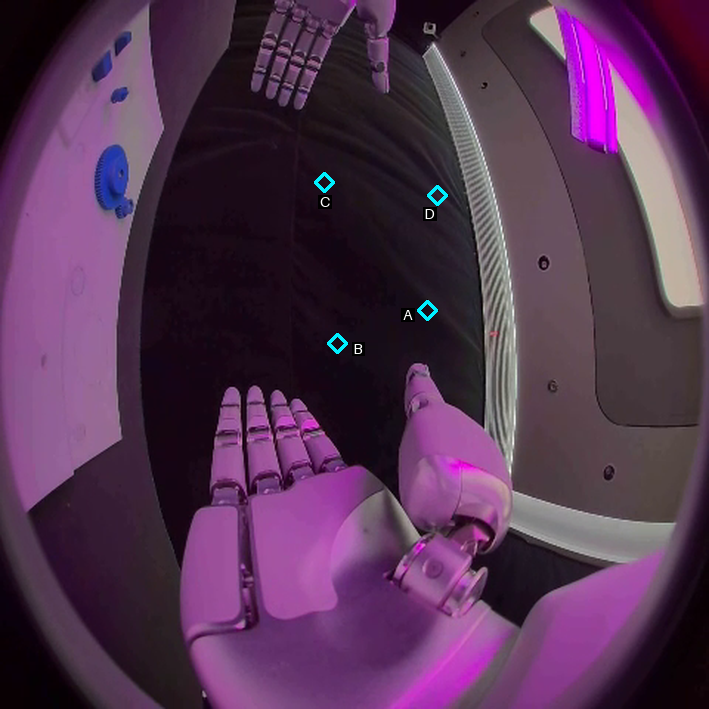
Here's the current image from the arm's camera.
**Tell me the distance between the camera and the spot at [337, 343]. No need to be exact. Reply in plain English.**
I'd estimate 70 centimetres.

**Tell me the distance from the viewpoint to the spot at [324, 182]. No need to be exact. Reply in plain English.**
Its depth is about 69 centimetres.

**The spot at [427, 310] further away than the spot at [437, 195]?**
No.

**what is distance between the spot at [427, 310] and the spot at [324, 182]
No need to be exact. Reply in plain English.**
Best guess: 67 centimetres.

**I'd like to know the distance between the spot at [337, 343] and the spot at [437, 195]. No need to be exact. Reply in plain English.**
About 110 centimetres, straight-line.

